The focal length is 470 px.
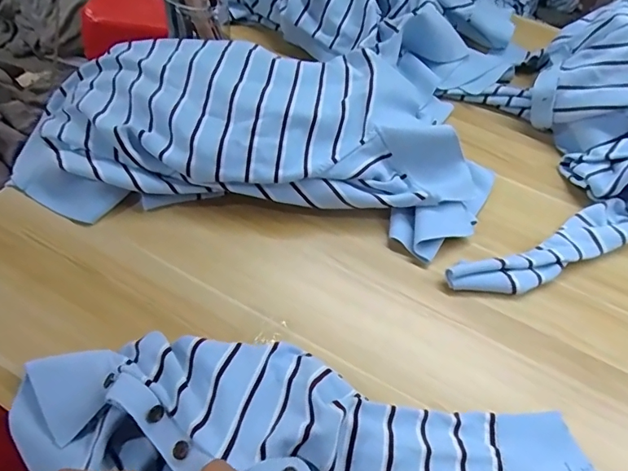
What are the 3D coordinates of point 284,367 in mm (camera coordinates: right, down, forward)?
(-28, 124, 439)

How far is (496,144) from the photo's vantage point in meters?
0.68

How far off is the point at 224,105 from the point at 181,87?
0.215 feet

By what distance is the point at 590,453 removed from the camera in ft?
1.41

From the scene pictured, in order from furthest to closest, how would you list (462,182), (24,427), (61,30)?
(61,30) → (462,182) → (24,427)

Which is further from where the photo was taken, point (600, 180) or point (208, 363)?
point (600, 180)

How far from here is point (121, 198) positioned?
1.830ft

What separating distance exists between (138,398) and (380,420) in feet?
0.68

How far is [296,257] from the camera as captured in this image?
551 mm

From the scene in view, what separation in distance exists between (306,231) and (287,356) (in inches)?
6.78

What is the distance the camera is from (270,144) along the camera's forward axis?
0.54m

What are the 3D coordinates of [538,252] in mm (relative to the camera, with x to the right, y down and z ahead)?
(262, 19, 546)

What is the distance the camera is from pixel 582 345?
493 millimetres

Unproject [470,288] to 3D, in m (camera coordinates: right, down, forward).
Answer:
(0.174, 0.059, 0.521)

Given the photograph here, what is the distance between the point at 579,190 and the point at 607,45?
0.670 ft

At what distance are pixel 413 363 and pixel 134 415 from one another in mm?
269

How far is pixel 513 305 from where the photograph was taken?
52.3cm

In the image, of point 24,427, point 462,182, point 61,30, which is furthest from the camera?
point 61,30

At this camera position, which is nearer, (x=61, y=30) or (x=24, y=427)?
(x=24, y=427)

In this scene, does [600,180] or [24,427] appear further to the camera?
[600,180]

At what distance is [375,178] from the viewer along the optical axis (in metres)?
0.56

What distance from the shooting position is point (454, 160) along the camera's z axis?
1.882 feet

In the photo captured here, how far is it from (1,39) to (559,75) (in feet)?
6.49
